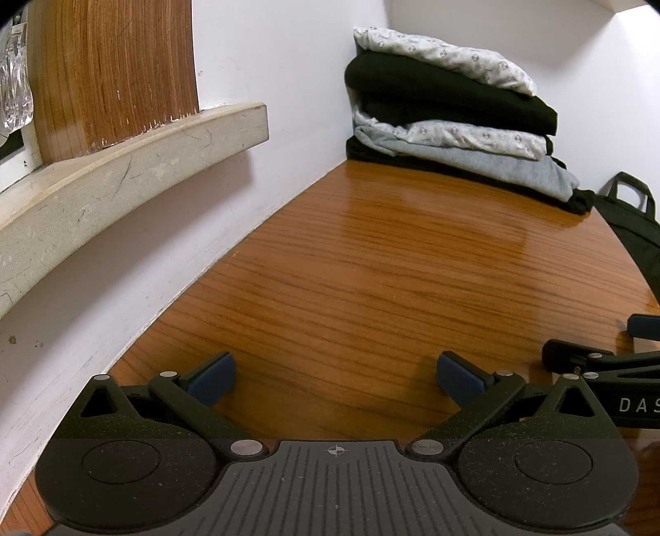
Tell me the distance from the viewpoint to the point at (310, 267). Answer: 22.0 centimetres.
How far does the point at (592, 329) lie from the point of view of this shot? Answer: 16.0 centimetres.
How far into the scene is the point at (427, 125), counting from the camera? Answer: 38.4 centimetres.
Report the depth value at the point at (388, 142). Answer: 40.2 centimetres.
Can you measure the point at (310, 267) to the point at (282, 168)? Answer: 12.7 centimetres.
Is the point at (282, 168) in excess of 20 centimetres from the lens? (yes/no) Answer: Yes.
